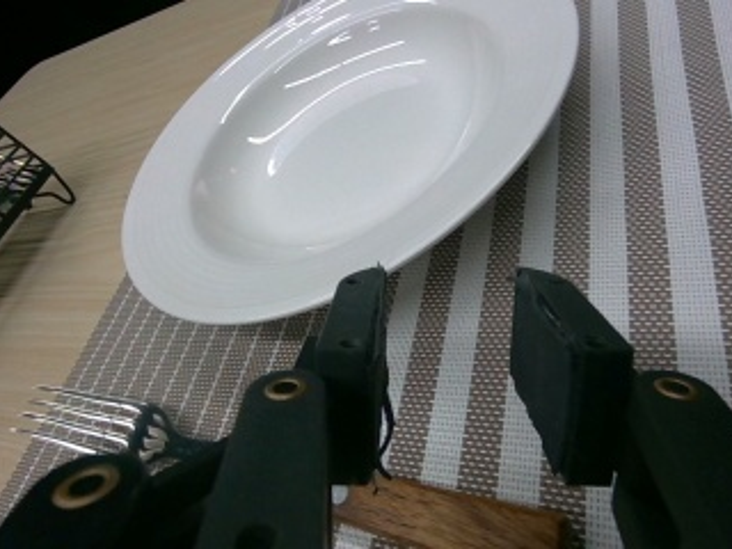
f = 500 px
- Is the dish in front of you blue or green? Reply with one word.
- White
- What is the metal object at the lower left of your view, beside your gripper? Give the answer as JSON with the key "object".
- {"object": "fork"}
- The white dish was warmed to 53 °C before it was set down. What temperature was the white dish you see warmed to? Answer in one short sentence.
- It was warmed to 53 °C.
- Estimate the real-world distance between the point at (449, 518) and the plate at (357, 138). Round it.
- Roughly 18 cm.
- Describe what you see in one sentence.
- My gripper is above a striped placemat on a light wooden table, with a shiny white dish, a metal fork, a wooden piece near the bottom edge and part of a black wire rack at the left.
- How much distance separates the camera from the point at (449, 518)? Round it.
- Roughly 13 cm.
